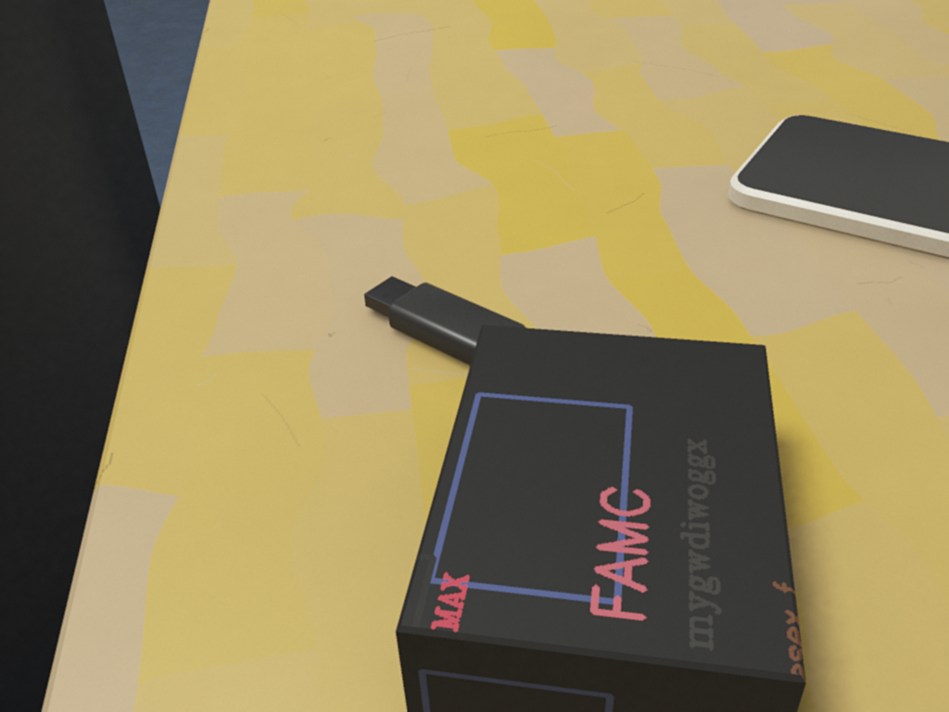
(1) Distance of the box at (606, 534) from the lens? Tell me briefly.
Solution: Depth: 6.5in.
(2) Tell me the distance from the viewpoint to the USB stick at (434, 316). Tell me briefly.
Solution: Roughly 10.0in.
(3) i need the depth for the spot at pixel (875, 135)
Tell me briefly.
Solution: 13.2in from the camera.
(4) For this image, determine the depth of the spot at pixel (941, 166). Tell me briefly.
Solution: Looks like 12.4in.
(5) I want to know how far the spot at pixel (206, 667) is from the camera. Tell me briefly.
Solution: Around 7.1in.
